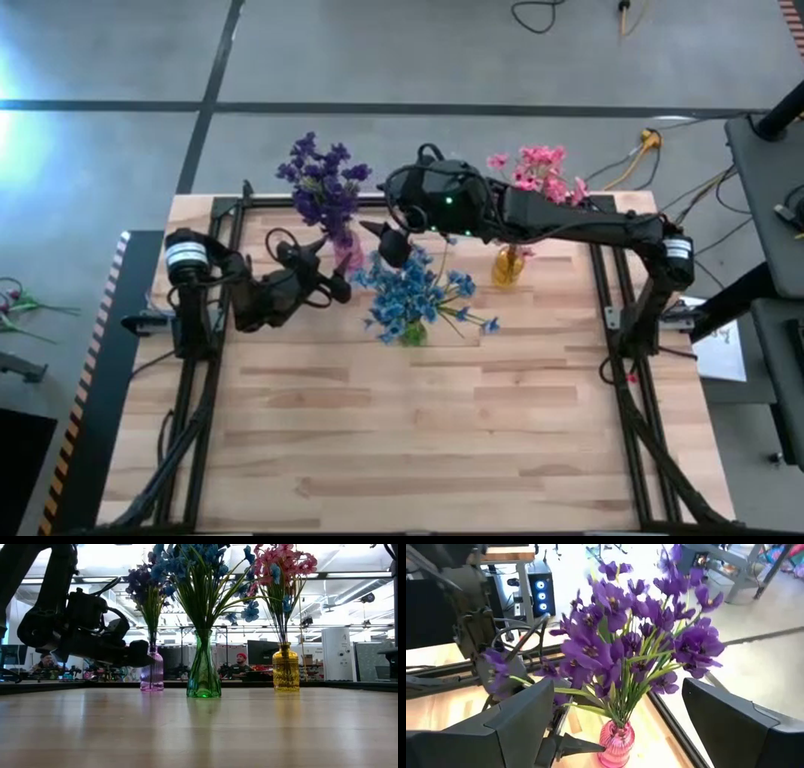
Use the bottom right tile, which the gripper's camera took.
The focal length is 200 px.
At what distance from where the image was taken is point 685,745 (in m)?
0.417

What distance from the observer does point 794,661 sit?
2003mm

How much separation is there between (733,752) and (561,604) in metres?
2.405

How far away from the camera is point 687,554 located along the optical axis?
2.962m

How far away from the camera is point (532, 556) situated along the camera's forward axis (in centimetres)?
126.7

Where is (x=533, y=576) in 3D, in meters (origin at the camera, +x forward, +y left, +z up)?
(1.818, 0.636, 0.700)

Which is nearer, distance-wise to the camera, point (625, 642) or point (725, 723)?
point (725, 723)

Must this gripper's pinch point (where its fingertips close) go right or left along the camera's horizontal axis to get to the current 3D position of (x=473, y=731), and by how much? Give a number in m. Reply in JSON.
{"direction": "left", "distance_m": 0.047}

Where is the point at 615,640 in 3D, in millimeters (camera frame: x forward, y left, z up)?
(195, -11, 12)

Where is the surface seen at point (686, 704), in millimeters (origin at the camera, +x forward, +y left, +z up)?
(103, -42, -26)

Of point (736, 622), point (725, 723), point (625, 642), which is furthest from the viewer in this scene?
point (736, 622)

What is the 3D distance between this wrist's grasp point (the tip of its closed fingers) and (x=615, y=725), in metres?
0.236

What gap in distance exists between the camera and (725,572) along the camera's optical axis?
282.3 centimetres

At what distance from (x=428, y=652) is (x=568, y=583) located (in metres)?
2.407

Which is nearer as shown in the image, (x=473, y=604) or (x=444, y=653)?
(x=473, y=604)

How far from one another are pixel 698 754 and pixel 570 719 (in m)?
0.276

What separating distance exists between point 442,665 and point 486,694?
0.151m

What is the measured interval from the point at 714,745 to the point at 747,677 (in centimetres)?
212.0

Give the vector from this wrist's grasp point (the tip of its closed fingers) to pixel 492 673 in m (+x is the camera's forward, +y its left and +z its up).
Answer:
(0.160, 0.160, -0.008)

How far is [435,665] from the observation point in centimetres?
52.6

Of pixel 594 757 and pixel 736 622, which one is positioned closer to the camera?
pixel 594 757

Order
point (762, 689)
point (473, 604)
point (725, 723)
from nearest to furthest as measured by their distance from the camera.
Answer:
1. point (725, 723)
2. point (473, 604)
3. point (762, 689)

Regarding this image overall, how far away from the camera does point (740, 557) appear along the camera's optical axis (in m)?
2.495

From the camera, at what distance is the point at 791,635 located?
2.365 m

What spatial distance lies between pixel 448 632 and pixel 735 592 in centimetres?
320.6

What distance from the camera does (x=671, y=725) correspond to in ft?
1.462

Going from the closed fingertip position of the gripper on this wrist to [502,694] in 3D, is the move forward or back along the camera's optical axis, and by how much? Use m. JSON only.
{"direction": "forward", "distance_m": 0.176}
